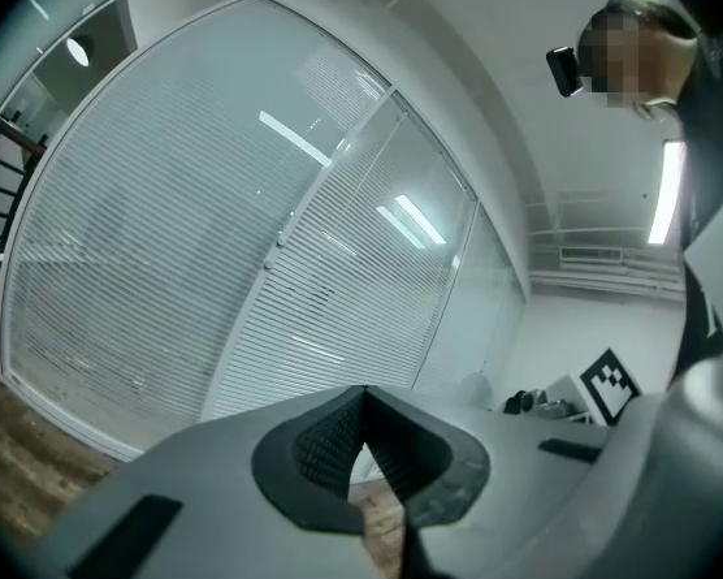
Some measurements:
Under 50 centimetres from the camera, the spot at (307, 236)? Answer yes or no.
No
how much behind the spot at (427, 236) is the spot at (460, 327)
(in cm)
36
Give me the range from the camera to the spot at (488, 323). (in cm)
203
